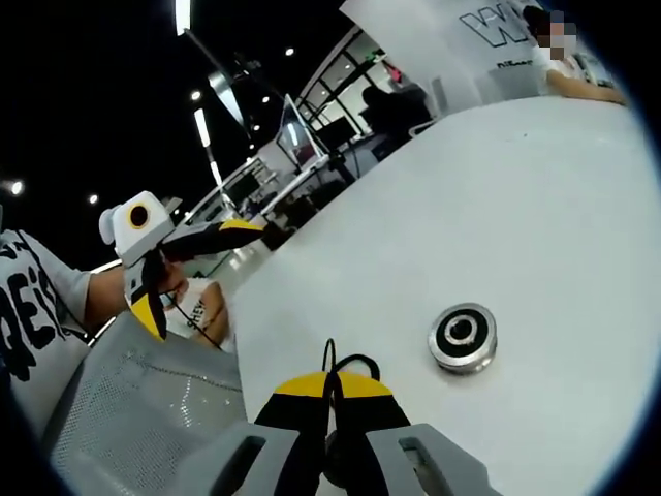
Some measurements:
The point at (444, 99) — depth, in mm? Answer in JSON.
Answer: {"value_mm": 1249}
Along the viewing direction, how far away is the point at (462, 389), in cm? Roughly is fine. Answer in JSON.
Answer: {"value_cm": 9}
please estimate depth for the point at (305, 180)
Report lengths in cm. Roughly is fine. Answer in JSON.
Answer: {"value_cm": 59}
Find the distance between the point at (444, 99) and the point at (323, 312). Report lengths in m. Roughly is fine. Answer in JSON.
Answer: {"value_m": 1.98}
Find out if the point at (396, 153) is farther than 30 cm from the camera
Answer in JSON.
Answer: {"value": true}
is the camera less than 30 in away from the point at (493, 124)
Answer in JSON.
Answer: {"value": true}
